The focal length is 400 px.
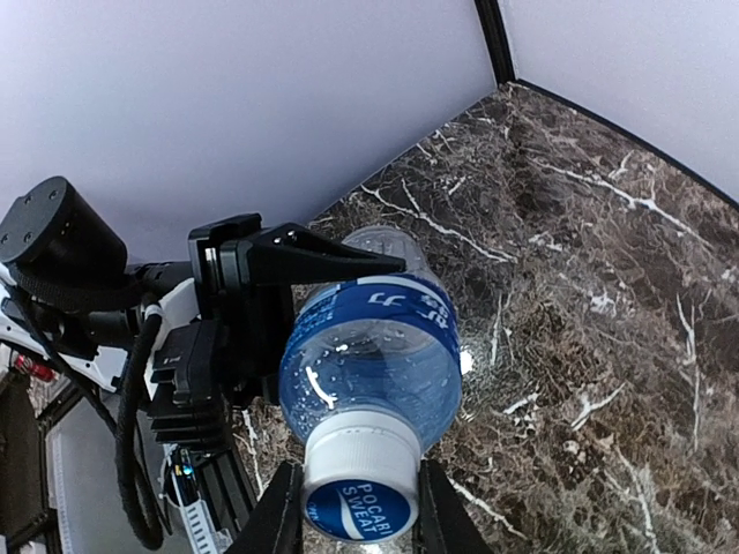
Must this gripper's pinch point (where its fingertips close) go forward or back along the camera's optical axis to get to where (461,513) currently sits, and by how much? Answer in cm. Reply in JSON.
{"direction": "back", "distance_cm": 2.6}

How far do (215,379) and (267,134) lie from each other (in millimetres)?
514

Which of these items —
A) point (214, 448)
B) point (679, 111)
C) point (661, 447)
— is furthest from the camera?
point (679, 111)

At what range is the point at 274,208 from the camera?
0.645 meters

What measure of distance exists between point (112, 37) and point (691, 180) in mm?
774

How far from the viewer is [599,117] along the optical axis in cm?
52.3

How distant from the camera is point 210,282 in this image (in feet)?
0.597

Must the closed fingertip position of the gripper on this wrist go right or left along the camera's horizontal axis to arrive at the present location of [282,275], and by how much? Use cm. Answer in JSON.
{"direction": "left", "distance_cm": 3.6}

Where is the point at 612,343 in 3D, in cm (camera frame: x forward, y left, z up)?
(35.3, -26.6, -6.8)

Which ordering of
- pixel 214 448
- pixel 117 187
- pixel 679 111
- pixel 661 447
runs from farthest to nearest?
pixel 117 187 → pixel 679 111 → pixel 661 447 → pixel 214 448

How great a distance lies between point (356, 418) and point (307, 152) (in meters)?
0.571

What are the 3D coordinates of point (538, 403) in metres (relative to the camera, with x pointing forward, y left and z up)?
(0.358, -0.182, -0.126)

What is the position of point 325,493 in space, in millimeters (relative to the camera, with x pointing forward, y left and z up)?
(82, 8, -50)

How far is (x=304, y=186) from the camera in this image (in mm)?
646

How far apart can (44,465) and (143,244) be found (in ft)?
1.952

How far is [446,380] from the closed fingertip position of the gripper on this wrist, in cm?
5.1

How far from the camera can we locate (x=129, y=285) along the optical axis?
7.89 inches

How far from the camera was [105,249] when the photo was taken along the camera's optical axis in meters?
0.182

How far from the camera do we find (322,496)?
83 millimetres

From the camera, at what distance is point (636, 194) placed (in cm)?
42.0

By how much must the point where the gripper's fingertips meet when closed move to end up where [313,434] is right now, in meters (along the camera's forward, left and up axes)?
(0.006, 0.012, 0.010)

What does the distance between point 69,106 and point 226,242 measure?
43.0 cm

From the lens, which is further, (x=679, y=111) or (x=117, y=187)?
(x=117, y=187)

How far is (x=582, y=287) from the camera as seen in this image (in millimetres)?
398

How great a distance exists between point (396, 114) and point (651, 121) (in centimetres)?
41.8

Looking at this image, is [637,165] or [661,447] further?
[637,165]
